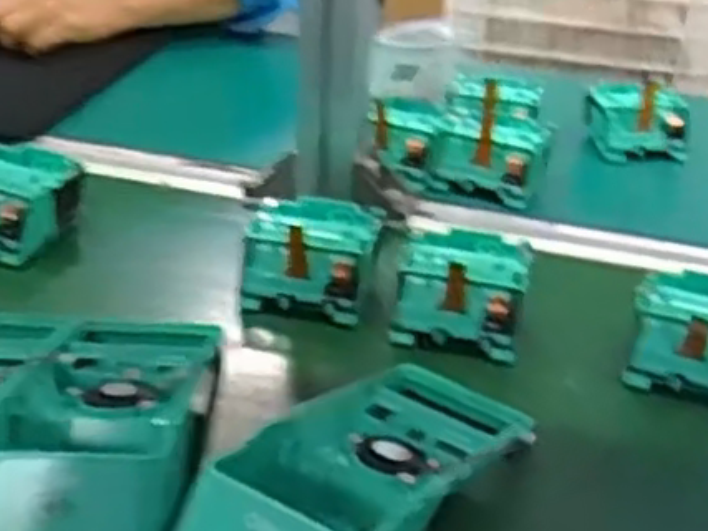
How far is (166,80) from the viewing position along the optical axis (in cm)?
100.5

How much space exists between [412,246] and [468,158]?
0.157 metres

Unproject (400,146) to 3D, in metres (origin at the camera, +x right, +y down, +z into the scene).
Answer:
(0.034, -0.085, 0.758)

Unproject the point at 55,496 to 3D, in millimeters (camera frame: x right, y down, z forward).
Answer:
(-115, 90, 436)

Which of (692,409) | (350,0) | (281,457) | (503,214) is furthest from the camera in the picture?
(503,214)

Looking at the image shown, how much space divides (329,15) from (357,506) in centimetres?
32.4

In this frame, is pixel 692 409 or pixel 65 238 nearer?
pixel 692 409

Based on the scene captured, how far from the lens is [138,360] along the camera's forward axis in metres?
0.563

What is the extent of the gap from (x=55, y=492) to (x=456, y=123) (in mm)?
432

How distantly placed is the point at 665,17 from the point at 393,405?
1191 mm

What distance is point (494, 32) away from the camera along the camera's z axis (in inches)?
63.88

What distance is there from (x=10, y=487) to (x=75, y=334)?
14.8 centimetres

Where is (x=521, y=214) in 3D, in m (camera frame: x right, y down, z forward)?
(0.119, -0.036, 0.741)

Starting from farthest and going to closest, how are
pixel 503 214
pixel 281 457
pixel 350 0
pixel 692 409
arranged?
pixel 503 214, pixel 350 0, pixel 692 409, pixel 281 457

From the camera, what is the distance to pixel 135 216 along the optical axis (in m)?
0.738

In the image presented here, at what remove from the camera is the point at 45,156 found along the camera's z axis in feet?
2.325

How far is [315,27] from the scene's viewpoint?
669mm

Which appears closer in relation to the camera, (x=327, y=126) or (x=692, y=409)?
(x=692, y=409)

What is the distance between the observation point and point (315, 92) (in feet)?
2.262

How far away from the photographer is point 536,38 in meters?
1.622

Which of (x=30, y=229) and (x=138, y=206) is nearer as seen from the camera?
(x=30, y=229)

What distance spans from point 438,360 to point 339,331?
0.064m

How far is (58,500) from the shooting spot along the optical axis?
0.436m
